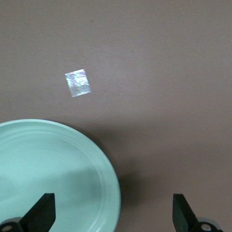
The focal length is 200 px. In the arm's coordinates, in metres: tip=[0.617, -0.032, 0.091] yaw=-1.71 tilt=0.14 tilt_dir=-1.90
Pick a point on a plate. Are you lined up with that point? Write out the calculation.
Plate: pixel (38, 161)
Going straight down, the gripper lands at: (109, 167)
Error right in the picture ≈ -0.086 m
Error up in the picture ≈ 0.007 m
Picture right, in the arm's axes = (cos(yaw), sin(yaw)) = (cos(-1.71), sin(-1.71)) = (-0.139, -0.990)
Picture up, in the arm's axes = (-sin(yaw), cos(yaw)) = (0.990, -0.139)
Move = error right × picture right + error up × picture up = -0.086 × (-0.139, -0.990) + 0.007 × (0.990, -0.139) = (0.019, 0.084) m
New position = tip + move = (0.617, -0.032) + (0.019, 0.084) = (0.636, 0.052) m
Distance to move = √(0.019² + 0.084²) = 0.086 m
Lined up (within 0.02 m)? 0.086 ≥ 0.02, so no
